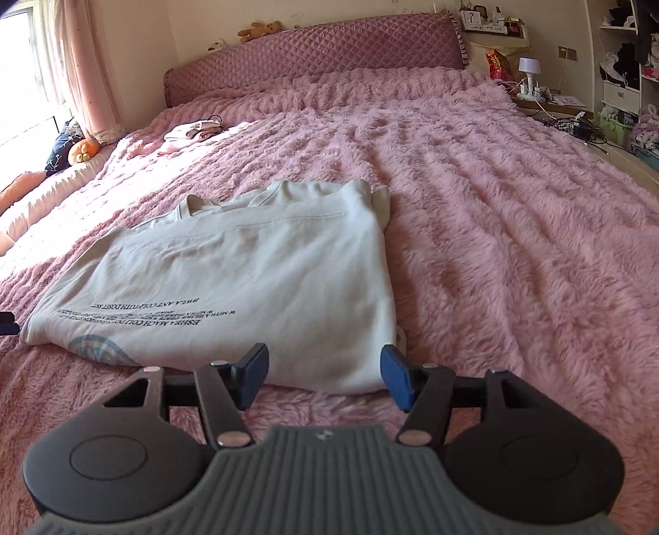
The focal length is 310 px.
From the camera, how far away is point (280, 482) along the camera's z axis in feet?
0.15

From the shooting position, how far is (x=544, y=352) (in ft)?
0.53

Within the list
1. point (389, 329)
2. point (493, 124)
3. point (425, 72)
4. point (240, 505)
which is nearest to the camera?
point (240, 505)

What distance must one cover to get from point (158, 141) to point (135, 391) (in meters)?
1.71

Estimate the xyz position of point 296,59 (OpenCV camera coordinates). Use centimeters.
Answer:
(-17.9, -137.1, 158.3)

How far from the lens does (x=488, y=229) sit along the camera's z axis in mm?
277

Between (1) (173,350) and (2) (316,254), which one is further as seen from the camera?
(2) (316,254)

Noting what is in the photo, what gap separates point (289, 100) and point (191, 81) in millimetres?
1065

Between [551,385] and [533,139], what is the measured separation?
66.9 cm

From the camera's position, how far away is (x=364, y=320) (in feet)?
0.67

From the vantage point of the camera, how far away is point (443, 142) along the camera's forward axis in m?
0.56

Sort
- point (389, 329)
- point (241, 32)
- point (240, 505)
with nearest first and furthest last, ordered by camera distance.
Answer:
point (240, 505) → point (389, 329) → point (241, 32)

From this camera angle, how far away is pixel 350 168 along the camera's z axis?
1.568 feet

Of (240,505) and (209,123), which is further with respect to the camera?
(209,123)

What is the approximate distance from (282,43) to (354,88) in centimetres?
76.2

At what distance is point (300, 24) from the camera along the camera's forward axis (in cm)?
163.6

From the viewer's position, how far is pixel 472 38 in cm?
128.3

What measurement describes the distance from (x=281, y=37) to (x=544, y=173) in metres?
1.93

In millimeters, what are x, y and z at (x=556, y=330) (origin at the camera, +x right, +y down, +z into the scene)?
(163, 38, 170)

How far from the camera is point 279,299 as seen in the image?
23.8cm

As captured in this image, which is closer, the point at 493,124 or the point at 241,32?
the point at 493,124

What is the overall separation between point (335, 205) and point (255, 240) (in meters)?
0.10

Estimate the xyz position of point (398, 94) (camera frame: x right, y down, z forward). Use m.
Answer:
(0.341, -0.845, 1.220)
